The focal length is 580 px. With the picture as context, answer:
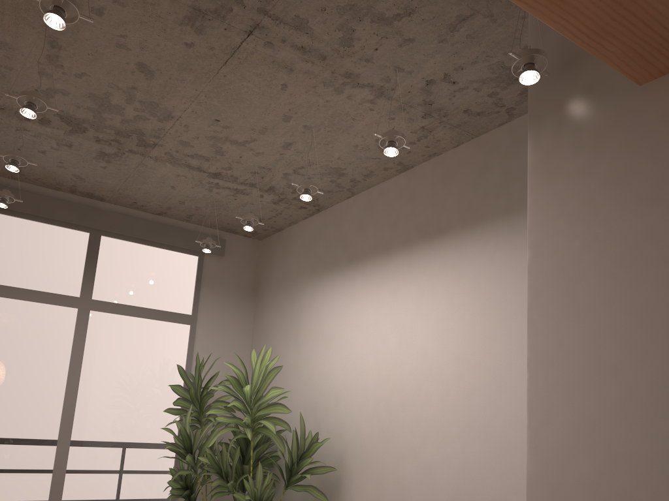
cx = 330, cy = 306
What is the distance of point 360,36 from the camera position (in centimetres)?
273

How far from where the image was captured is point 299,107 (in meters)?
3.40

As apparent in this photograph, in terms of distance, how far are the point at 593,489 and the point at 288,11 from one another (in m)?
2.30

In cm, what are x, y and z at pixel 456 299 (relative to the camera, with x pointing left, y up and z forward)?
(-77, 4, 352)

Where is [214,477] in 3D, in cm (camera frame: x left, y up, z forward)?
(111, -164, 551)

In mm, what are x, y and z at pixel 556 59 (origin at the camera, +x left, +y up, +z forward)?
(-893, 972, 2269)

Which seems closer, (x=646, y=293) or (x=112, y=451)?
(x=646, y=293)

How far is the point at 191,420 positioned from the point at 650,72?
4.14m

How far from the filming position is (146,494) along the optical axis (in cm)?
514

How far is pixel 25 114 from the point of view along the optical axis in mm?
2734

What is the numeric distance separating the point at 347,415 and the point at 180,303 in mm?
2173

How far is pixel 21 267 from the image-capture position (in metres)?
4.82

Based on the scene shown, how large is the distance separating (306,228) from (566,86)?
3291 mm

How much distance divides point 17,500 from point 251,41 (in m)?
3.97

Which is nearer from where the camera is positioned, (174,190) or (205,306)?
(174,190)

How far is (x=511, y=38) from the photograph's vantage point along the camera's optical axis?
267cm

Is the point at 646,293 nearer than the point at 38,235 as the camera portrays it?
Yes

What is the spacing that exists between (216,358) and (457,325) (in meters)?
2.92

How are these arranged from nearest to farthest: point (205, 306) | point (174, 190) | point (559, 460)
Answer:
1. point (559, 460)
2. point (174, 190)
3. point (205, 306)

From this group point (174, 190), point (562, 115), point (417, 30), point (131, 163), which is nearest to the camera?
point (562, 115)

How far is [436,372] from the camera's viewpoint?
11.7 feet

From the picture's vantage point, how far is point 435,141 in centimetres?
369

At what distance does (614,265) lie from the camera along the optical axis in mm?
1926
